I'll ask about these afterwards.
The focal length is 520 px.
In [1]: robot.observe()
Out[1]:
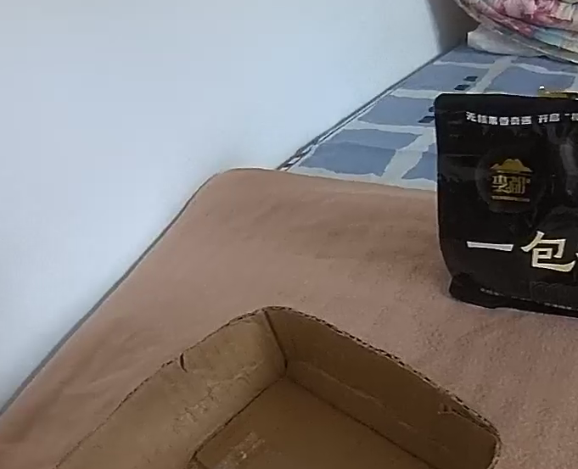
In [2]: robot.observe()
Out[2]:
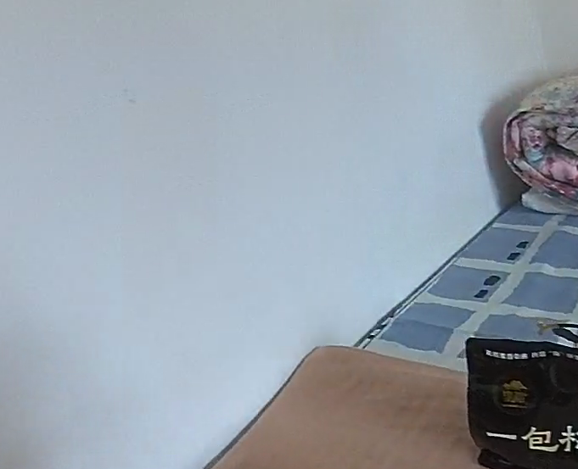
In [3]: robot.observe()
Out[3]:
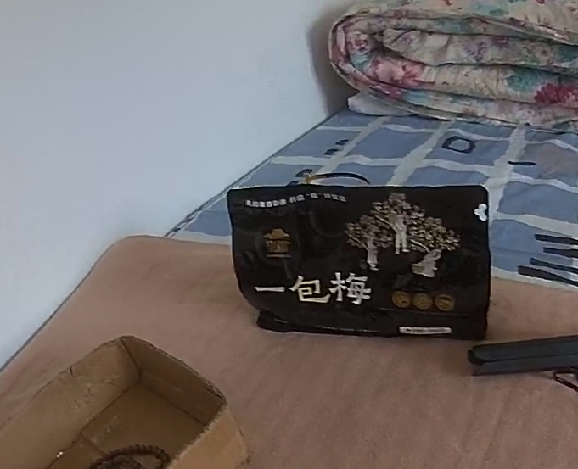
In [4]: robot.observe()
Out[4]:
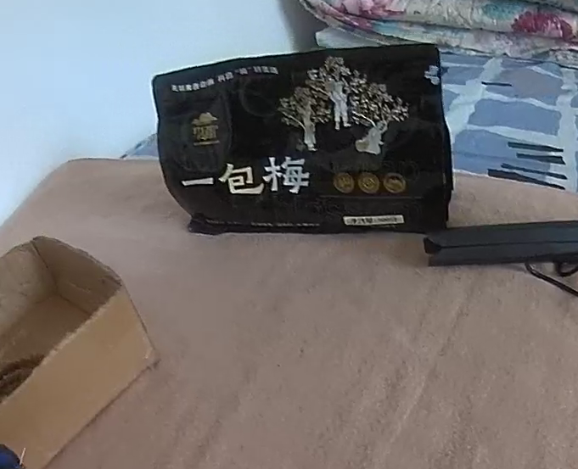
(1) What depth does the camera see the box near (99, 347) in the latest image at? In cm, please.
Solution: About 29.5 centimeters from the camera.
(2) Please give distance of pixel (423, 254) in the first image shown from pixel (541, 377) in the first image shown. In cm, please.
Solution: They're about 14.9 centimeters apart.
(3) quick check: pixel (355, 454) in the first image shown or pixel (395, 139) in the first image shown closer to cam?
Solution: Looks like pixel (355, 454) in the first image shown.
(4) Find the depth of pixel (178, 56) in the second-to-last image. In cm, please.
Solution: It's roughly 81.5 centimeters from the lens.
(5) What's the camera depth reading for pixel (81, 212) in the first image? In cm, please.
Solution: 45.6 centimeters.
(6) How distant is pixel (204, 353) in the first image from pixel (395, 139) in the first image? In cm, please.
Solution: It comes to 44.6 centimeters.
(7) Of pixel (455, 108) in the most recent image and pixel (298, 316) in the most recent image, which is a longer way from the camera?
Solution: Pixel (455, 108) in the most recent image lies farther out.
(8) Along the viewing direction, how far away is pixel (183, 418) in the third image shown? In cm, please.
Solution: Estimated at 43.1 centimeters.
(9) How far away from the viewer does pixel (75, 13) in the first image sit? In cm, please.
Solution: It's roughly 41.6 centimeters from the lens.
